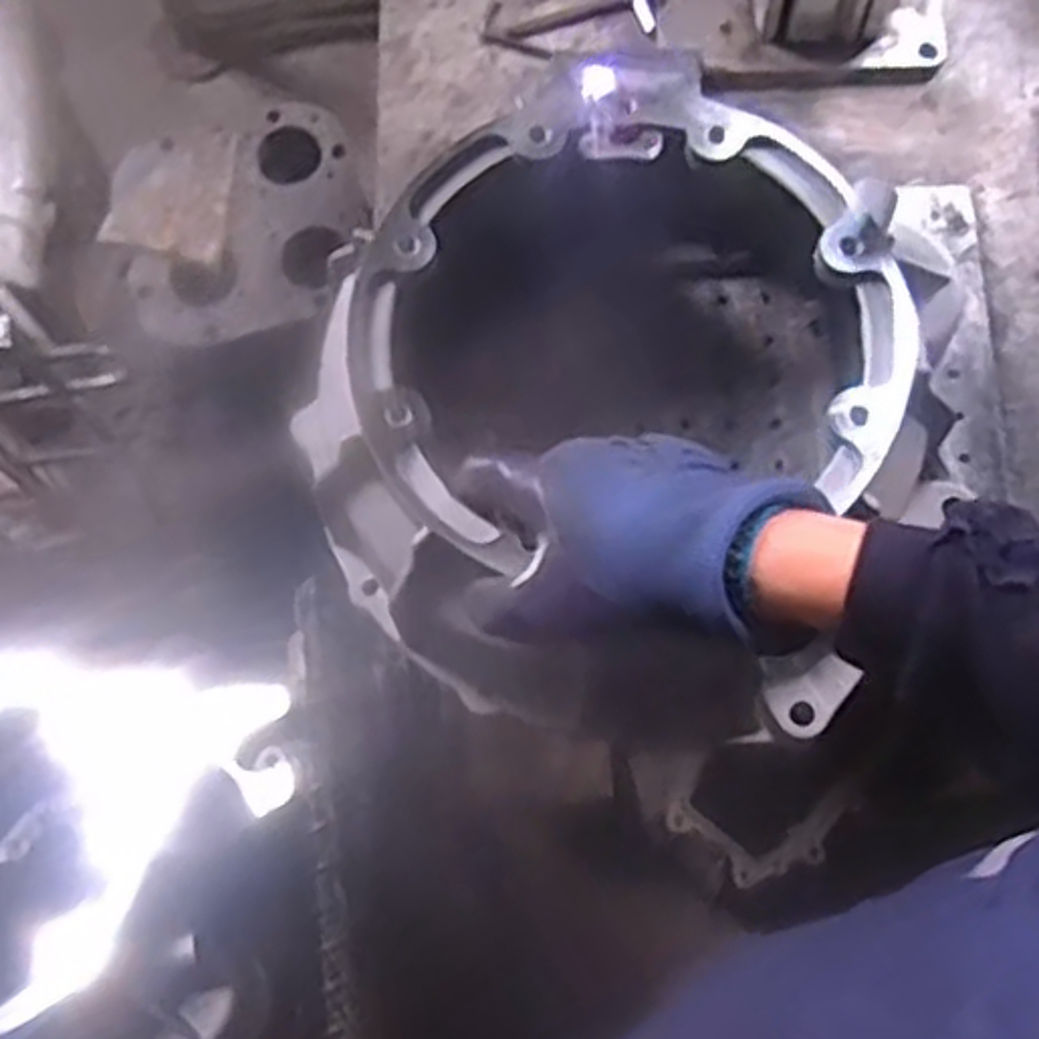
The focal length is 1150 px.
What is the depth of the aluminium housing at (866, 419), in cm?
56.4
